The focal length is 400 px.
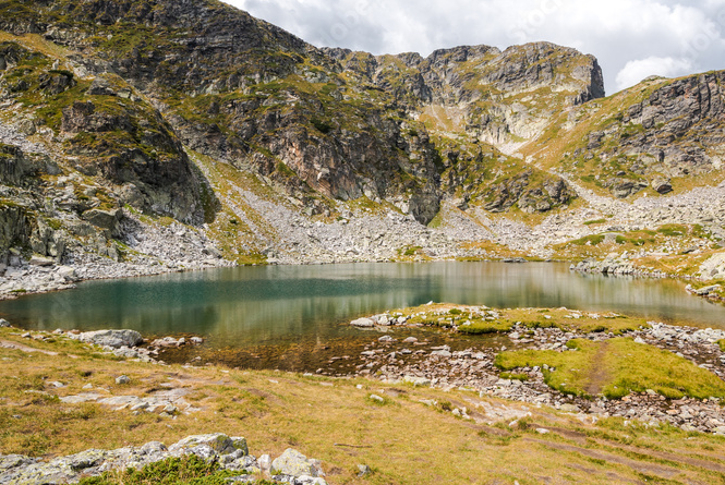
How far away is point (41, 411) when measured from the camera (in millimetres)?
15958

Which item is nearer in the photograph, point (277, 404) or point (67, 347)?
point (277, 404)

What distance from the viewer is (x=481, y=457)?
50.2ft

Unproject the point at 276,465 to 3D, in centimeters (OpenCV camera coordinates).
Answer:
(-201, 571, 1100)

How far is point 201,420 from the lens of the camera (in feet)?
56.0

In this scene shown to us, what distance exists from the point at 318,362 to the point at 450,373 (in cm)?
1140

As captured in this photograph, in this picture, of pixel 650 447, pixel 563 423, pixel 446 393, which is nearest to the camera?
pixel 650 447

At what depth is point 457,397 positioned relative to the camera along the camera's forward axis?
968 inches

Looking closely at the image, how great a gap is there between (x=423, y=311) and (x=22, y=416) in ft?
129

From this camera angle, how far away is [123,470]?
400 inches

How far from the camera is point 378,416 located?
2020cm

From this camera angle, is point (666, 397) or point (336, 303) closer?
point (666, 397)

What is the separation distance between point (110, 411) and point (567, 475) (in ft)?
55.9

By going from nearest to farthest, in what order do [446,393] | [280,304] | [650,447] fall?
1. [650,447]
2. [446,393]
3. [280,304]

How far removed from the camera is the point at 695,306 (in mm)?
51968

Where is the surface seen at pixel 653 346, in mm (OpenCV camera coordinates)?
(27086, 9720, 33048)

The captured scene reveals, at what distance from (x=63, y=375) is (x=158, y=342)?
20.3m

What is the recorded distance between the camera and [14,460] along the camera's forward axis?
36.8 ft

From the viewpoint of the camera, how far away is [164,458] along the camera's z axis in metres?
10.8

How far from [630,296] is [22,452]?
7556cm

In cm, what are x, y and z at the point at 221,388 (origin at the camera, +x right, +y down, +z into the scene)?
(-664, 730, 2188)

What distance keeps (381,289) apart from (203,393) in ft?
183

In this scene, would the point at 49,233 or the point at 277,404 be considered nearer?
the point at 277,404
